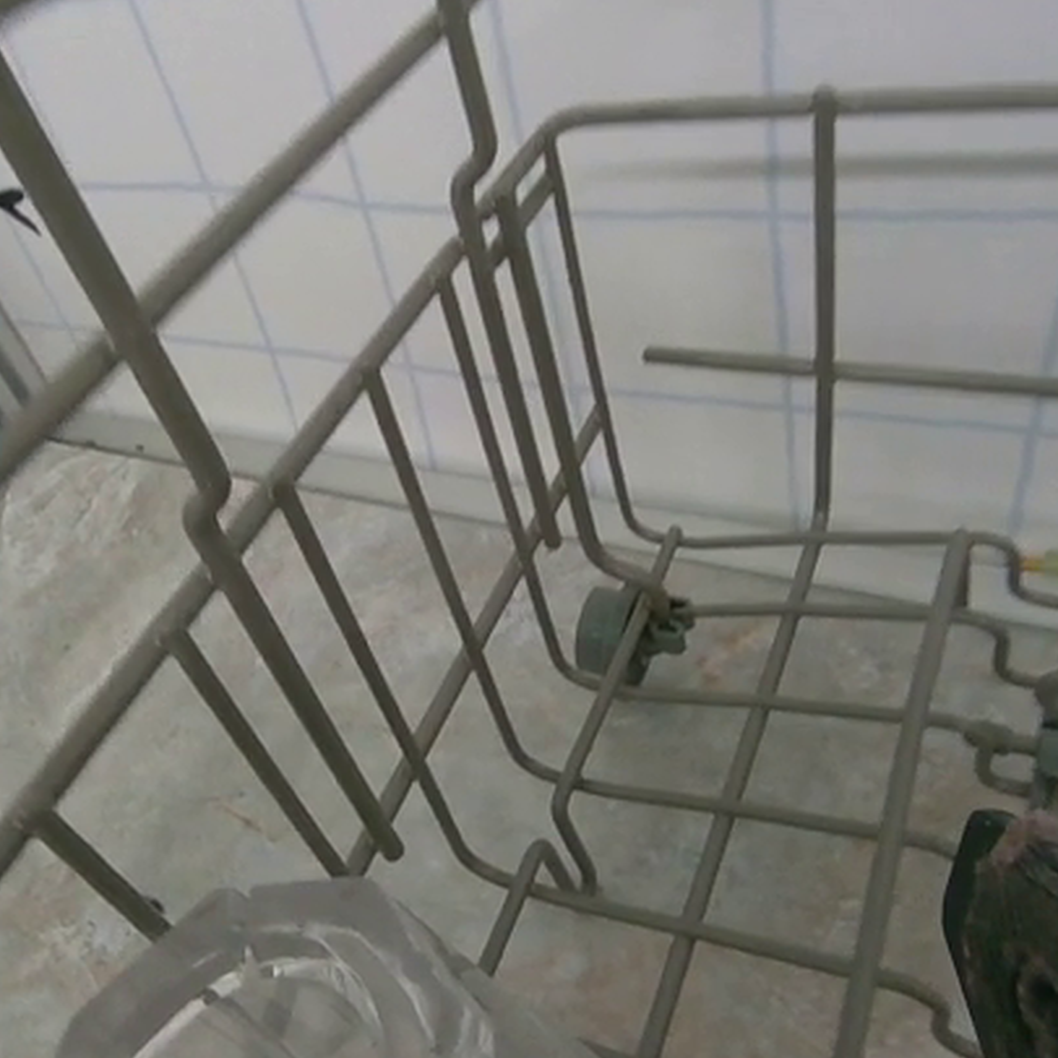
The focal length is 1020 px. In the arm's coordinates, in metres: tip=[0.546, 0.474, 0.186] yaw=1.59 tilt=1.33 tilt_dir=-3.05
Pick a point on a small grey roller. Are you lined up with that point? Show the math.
Small grey roller: at (613, 626)
Spot straight below the gripper: below the picture
Offset right in the picture ≈ 0.012 m
Offset up in the picture ≈ 0.145 m
Picture right, in the arm's axes = (cos(yaw), sin(yaw)) = (cos(1.59), sin(1.59)) = (-0.019, 1.000)
Picture up, in the arm's axes = (-sin(yaw), cos(yaw)) = (-1.000, -0.019)
Move = offset right * picture right + offset up * picture up = 0.012 * (-0.019, 1.000) + 0.145 * (-1.000, -0.019) = (-0.145, 0.009) m
Target = tip + move = (0.546, 0.474) + (-0.145, 0.009) = (0.401, 0.483) m
Length of the move = sqrt((-0.145)^2 + 0.009^2) = 0.145 m
Lined up (within 0.02 m)? 0.145 >= 0.02, so no
